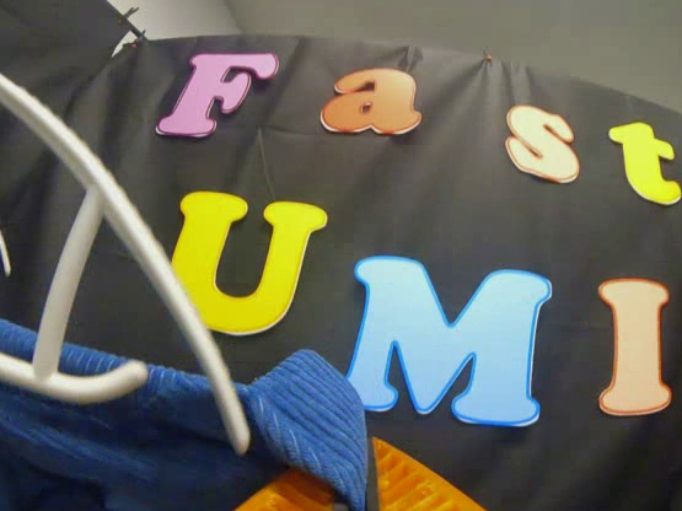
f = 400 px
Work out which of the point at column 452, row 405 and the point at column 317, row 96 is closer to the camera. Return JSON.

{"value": "point at column 452, row 405"}

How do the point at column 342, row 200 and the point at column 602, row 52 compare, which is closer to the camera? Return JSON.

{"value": "point at column 342, row 200"}

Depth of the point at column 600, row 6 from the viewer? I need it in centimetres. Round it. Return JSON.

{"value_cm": 137}

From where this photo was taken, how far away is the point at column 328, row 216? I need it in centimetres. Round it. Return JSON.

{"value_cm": 72}

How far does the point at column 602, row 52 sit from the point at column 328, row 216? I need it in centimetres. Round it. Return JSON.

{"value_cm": 232}

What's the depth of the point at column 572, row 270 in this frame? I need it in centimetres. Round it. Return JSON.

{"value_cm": 59}

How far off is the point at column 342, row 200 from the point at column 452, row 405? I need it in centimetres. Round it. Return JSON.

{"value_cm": 45}

